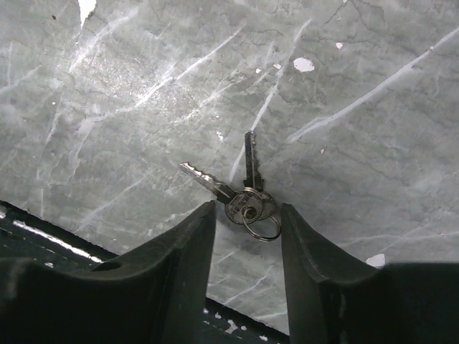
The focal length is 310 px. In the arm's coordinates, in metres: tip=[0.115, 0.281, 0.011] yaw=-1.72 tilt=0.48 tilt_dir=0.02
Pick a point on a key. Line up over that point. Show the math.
Key: at (254, 182)
Where the gripper would land: (247, 208)
Gap right in the picture ~ 0.003 m
Gap up in the picture ~ 0.014 m
Picture right, in the arm's axes = (cos(yaw), sin(yaw)) = (cos(-1.72), sin(-1.72)) = (-0.149, -0.989)
Picture up, in the arm's axes = (-sin(yaw), cos(yaw)) = (0.989, -0.149)
Move = gap right * picture right + gap up * picture up = 0.003 * (-0.149, -0.989) + 0.014 * (0.989, -0.149) = (0.013, -0.005) m
Target = tip + move = (0.115, 0.281) + (0.013, -0.005) = (0.128, 0.276) m
Distance to move = sqrt(0.013**2 + (-0.005)**2) = 0.014 m
Already lined up (within 0.02 m)? 0.014 < 0.02, so yes
